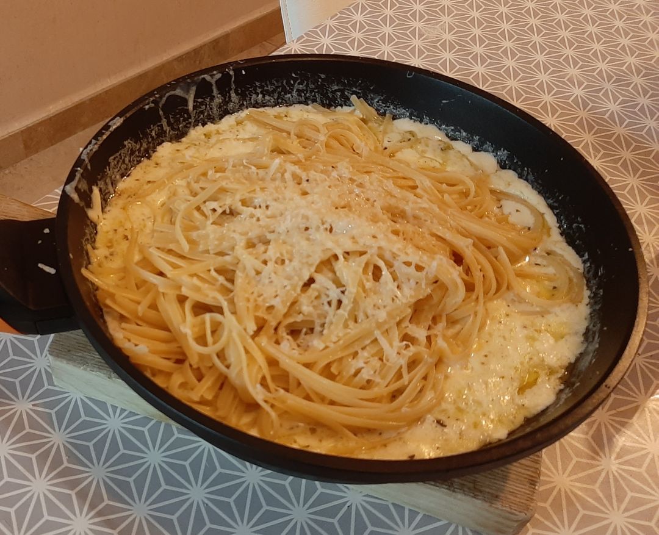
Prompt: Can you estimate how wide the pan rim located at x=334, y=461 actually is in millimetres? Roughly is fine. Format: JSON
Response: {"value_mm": 244}

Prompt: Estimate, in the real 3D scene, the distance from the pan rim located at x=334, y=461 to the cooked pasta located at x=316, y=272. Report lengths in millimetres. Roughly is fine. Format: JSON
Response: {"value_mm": 119}

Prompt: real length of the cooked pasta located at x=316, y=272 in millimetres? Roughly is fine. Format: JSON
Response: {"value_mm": 256}

